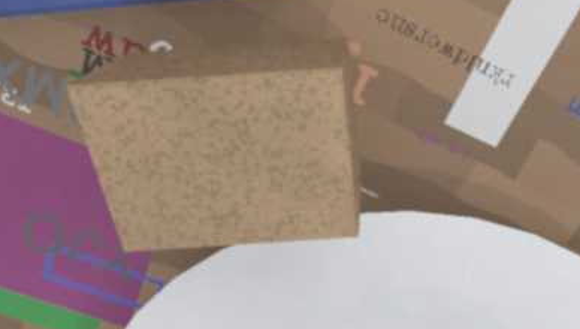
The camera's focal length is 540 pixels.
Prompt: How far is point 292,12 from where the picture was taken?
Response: 167 millimeters

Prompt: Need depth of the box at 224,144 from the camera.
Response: 144 millimeters

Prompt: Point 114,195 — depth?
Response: 154 millimeters

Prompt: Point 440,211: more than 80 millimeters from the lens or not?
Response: yes

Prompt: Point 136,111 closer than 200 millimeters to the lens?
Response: yes

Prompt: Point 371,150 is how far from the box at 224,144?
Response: 56 millimeters

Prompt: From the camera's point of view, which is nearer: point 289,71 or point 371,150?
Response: point 289,71

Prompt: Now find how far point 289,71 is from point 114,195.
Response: 58 millimeters

